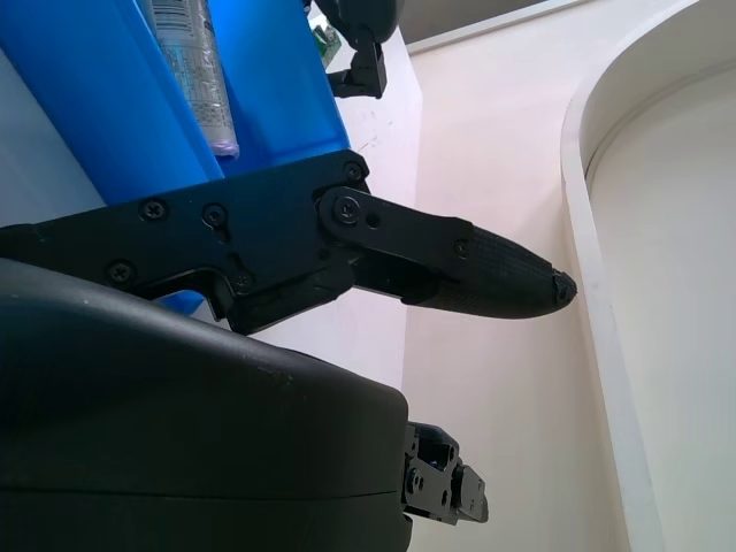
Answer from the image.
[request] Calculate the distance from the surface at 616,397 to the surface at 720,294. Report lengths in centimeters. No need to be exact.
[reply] About 20 centimetres
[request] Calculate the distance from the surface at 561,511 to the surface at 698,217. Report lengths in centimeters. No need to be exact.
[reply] About 32 centimetres
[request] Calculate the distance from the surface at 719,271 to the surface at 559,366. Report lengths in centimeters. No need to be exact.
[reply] About 18 centimetres
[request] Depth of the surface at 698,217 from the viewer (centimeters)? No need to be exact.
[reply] About 46 centimetres
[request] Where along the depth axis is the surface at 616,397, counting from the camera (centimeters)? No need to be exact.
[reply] About 30 centimetres
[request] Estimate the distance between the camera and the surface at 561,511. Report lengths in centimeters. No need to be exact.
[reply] About 37 centimetres
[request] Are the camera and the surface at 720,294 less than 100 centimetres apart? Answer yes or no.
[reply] Yes
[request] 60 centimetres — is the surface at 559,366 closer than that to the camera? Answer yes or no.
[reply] Yes
